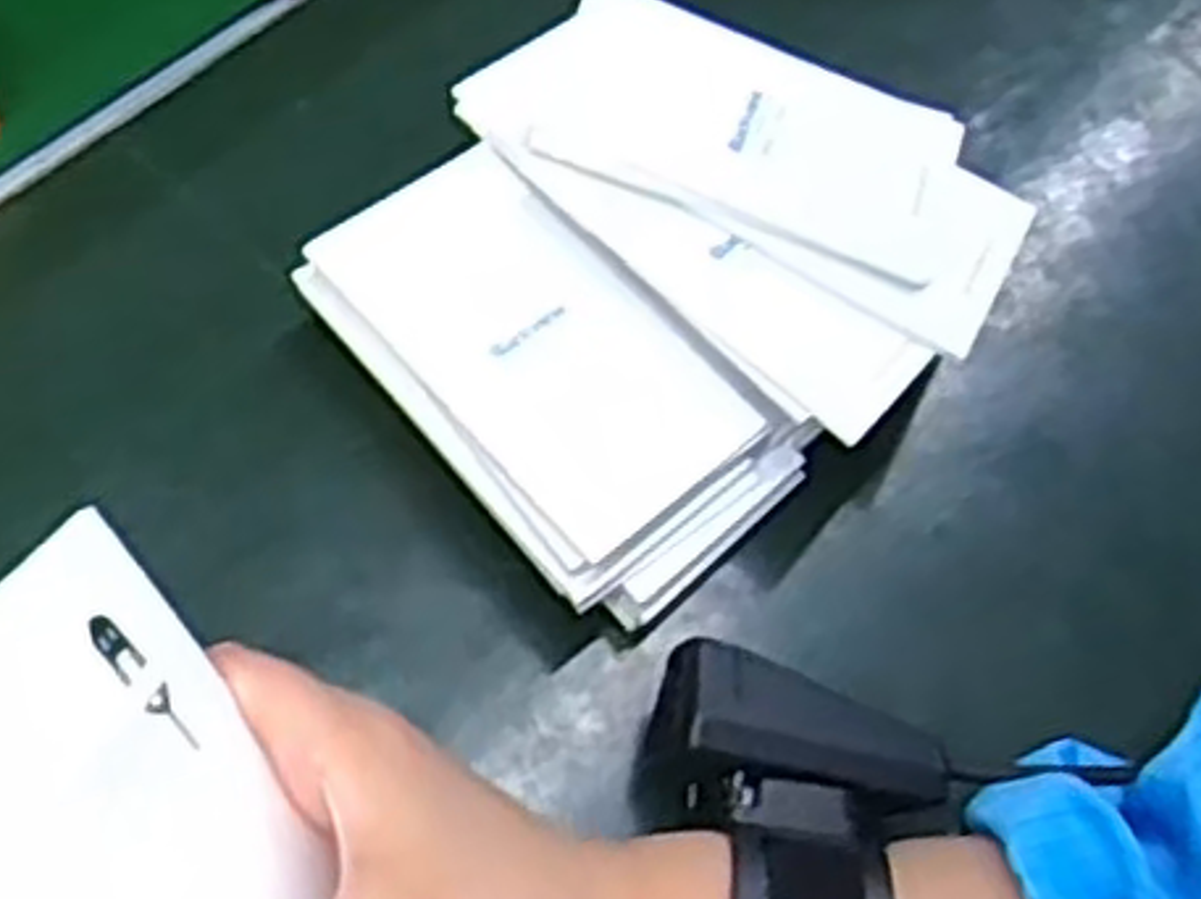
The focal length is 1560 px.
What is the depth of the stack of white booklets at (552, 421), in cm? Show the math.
Opposite edges: (367, 207), (721, 561)
True span ~ 14.1 cm
Span in the image = sqrt((721 - 367)**2 + (561 - 207)**2) = 501 px
Distance from the camera = focal length * true span / span in the image = 1560 * 14.1 / 501 = 43.9 cm
